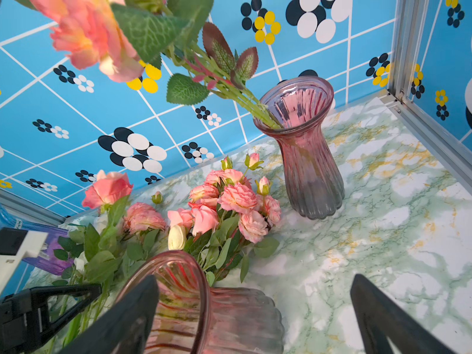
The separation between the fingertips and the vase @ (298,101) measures 9 in.
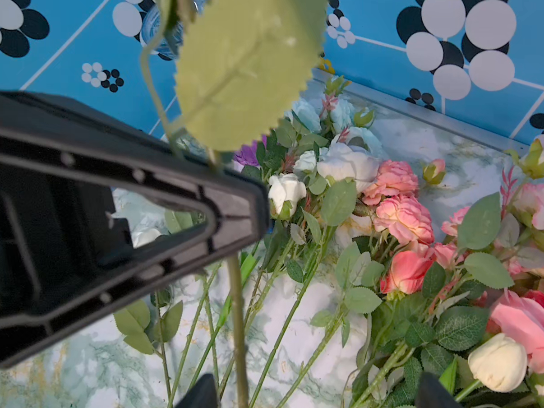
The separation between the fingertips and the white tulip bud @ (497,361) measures 9 in.
